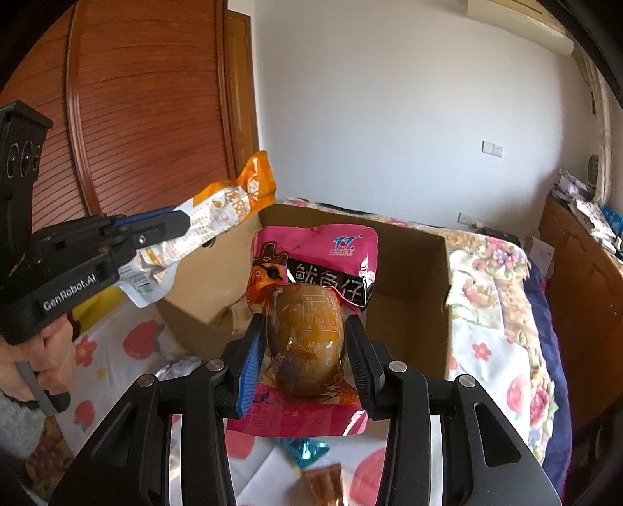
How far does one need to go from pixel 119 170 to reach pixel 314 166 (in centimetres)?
159.3

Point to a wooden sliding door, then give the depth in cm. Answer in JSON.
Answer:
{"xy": [136, 116], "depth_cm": 55.2}

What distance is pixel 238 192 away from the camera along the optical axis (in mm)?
186

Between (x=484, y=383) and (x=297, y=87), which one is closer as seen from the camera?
(x=484, y=383)

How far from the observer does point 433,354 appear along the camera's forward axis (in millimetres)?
174

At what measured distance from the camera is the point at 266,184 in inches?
7.91

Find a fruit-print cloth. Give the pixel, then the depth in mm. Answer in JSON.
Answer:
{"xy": [490, 350], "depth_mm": 251}

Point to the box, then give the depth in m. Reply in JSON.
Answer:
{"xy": [409, 280], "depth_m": 0.332}

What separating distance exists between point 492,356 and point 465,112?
66.00 inches

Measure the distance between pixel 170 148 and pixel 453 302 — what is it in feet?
3.727

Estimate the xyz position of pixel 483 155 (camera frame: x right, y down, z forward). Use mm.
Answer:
(1265, -730, 1242)

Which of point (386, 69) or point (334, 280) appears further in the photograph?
point (386, 69)

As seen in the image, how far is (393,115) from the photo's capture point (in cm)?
141.7

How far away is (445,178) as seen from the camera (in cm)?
148.6

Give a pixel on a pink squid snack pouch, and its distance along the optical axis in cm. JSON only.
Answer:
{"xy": [311, 288], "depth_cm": 10.4}

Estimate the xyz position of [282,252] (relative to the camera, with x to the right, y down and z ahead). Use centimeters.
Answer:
(-1.2, -0.3, 12.4)

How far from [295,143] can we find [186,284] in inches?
74.67

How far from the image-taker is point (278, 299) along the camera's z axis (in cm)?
10.4

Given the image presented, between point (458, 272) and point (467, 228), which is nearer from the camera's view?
point (458, 272)

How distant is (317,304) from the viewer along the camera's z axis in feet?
0.322

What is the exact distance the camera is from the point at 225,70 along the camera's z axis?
2.631 ft
